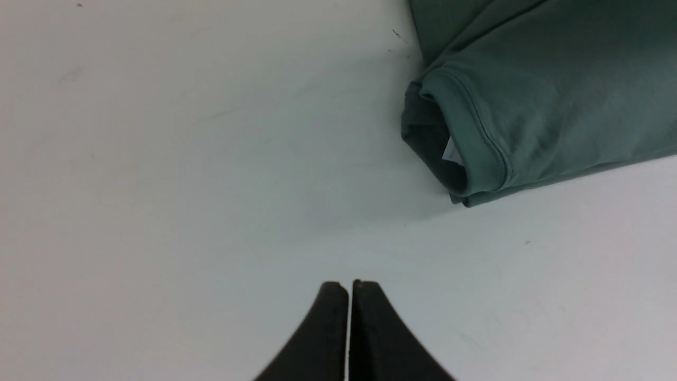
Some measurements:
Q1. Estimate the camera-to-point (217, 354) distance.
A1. 33 centimetres.

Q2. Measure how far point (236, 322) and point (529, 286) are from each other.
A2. 21 centimetres.

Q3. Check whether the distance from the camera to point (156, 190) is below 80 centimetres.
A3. Yes.

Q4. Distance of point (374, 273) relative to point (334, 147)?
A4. 9 centimetres.

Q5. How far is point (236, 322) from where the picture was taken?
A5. 33 centimetres.

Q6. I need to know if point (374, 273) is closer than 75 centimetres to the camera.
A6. Yes.

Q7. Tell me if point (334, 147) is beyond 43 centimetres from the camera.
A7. No.

